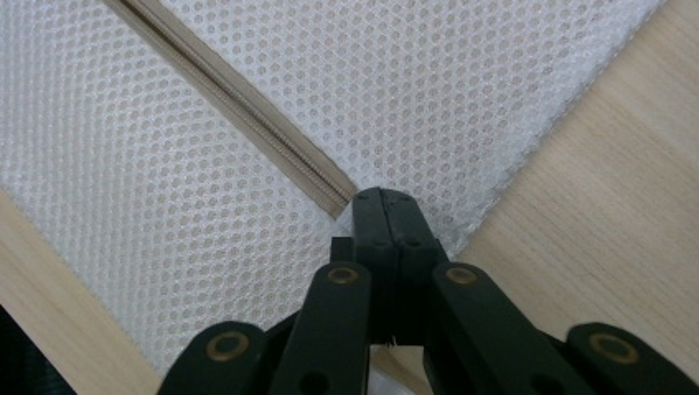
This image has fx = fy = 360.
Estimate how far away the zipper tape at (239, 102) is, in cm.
12.6
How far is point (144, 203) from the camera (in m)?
0.128
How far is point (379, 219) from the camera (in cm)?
8.6
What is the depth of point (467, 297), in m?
0.064
